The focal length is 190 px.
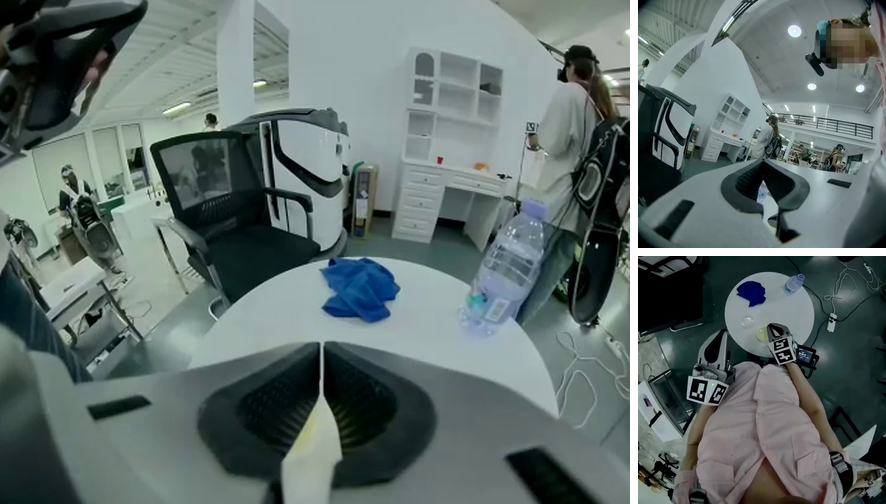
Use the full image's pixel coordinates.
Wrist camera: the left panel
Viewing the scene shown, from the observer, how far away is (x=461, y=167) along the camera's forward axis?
63.40 inches

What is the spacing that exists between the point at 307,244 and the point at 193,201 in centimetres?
56.1

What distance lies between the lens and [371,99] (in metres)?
1.65

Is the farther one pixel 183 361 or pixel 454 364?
pixel 183 361

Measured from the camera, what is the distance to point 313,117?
864 millimetres

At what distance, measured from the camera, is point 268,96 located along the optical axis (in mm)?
3701

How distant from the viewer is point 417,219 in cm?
162.8

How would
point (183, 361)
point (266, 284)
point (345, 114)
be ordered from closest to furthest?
point (266, 284), point (183, 361), point (345, 114)

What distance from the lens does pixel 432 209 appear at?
153.9 centimetres

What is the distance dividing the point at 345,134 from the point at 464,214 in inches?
66.98

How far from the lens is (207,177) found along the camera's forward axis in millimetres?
808

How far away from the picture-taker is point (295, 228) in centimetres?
110.2

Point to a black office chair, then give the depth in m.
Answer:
[238,217], 0.977 m

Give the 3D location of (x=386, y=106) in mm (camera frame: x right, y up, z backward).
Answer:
(740, 1534, -1635)

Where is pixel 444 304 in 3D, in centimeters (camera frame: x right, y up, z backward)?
(21.2, -8.8, -27.2)

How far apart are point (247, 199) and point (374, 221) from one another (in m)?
1.59

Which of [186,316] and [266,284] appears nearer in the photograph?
[266,284]

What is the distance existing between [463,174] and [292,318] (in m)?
1.82
